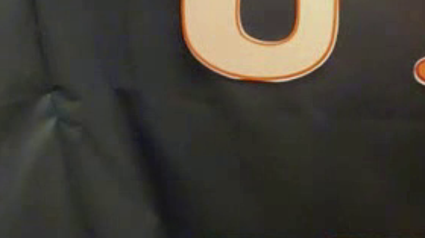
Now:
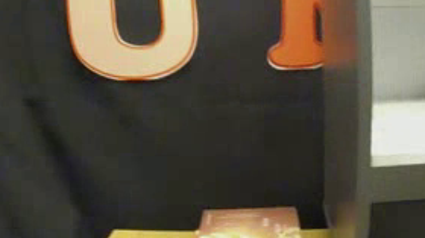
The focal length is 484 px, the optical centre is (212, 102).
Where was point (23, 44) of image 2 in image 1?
[122, 26]
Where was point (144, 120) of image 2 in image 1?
[262, 127]
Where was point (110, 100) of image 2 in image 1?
[222, 101]
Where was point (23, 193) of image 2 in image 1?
[104, 197]
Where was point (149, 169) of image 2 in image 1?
[257, 182]
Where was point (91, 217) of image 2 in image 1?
[179, 230]
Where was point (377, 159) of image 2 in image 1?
out of view
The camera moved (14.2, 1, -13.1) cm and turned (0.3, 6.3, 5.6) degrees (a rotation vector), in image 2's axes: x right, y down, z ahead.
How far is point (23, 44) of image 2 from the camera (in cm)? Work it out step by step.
Same point in image 1: (122, 26)
Lens distortion: too large to triangulate
Depth by eye: about 103.9 cm
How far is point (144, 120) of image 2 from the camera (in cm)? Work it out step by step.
Same point in image 1: (262, 127)
Lens distortion: small
Corrected for the turn = (262, 127) rotated by (-0.3, -6.3, -5.6) degrees = (211, 127)
Disparity in x = 211 - 144 = 67 px
Pixels from centre = 211 - 212 = -1 px
Depth = (focal length * move right - pixels from centre * move ahead) / disparity = (484 * 14.2 - (-1) * (-13.1)) / 67 = (6872.8 - 13.1) / 67 = 6859.7 / 67 = 102.4 cm
